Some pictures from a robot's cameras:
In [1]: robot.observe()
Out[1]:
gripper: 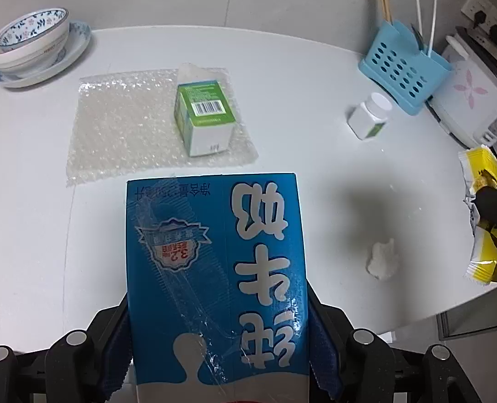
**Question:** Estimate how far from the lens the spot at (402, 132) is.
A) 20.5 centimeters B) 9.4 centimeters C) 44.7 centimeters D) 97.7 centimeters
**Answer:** C)

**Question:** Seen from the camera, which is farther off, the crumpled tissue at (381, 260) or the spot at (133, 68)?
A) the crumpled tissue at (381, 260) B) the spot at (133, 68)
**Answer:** B)

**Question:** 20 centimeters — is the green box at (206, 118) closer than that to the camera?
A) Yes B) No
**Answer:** B)

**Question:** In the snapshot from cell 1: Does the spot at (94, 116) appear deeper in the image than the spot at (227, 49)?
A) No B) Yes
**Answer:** A)

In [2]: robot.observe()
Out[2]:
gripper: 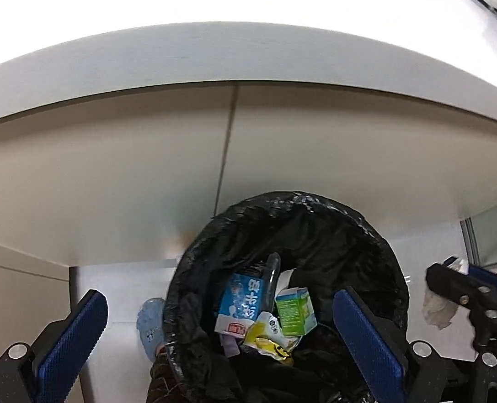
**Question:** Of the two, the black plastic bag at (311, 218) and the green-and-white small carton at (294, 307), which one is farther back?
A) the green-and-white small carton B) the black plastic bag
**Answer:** A)

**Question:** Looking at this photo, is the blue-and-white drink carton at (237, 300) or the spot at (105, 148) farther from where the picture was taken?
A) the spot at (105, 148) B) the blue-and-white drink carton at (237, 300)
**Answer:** B)

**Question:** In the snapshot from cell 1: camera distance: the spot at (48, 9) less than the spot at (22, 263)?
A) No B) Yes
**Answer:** A)

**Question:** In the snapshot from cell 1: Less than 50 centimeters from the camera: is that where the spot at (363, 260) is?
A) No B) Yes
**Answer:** B)

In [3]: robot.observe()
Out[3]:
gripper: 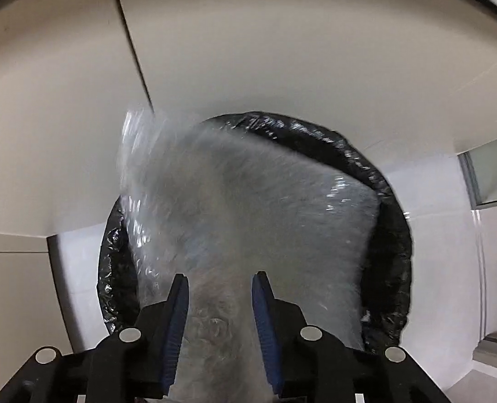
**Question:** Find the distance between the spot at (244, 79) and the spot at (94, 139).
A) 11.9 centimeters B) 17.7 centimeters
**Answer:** A)

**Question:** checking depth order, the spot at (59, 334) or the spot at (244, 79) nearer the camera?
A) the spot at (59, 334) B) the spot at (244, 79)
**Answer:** B)

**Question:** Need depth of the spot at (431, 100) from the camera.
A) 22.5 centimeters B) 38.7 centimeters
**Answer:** A)

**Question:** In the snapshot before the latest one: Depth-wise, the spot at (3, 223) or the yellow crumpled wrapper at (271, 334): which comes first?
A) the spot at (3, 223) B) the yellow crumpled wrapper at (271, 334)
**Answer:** A)

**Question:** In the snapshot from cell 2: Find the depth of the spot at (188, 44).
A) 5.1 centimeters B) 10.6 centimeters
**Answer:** B)

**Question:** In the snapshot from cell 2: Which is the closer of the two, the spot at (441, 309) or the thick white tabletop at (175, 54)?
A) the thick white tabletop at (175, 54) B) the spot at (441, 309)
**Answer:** A)

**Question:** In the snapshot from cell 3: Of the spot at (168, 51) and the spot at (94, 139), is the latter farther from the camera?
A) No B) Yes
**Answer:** B)

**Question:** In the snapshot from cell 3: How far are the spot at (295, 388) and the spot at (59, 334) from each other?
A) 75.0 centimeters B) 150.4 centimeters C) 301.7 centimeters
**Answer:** A)

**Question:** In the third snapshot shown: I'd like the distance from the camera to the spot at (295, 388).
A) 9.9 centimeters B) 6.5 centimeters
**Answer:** B)

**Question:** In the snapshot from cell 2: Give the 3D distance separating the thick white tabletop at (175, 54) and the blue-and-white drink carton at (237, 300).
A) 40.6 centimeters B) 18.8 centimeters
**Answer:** A)

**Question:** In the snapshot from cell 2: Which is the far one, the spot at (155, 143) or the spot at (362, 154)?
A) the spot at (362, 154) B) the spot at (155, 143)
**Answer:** A)

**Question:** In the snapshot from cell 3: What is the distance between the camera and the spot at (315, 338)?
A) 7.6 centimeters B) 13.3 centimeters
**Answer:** A)

